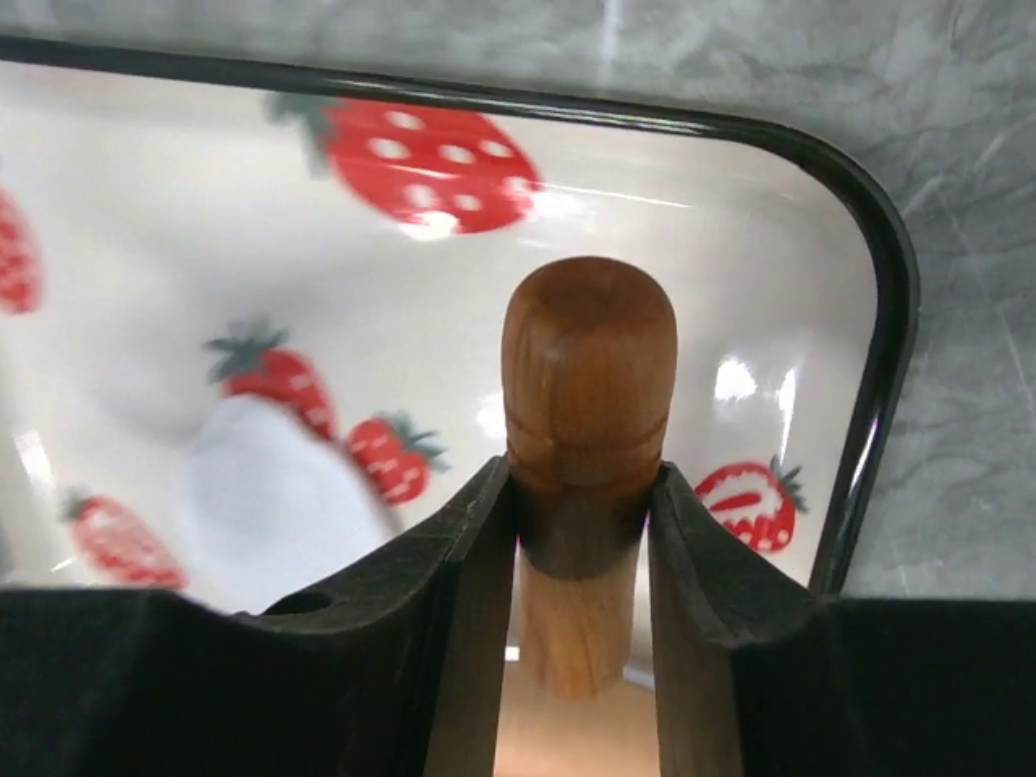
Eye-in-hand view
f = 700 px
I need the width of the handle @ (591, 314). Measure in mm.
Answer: 26 mm
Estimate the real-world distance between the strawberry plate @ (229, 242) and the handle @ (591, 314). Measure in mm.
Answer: 179 mm
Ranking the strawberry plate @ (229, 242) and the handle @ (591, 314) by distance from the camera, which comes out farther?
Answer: the strawberry plate
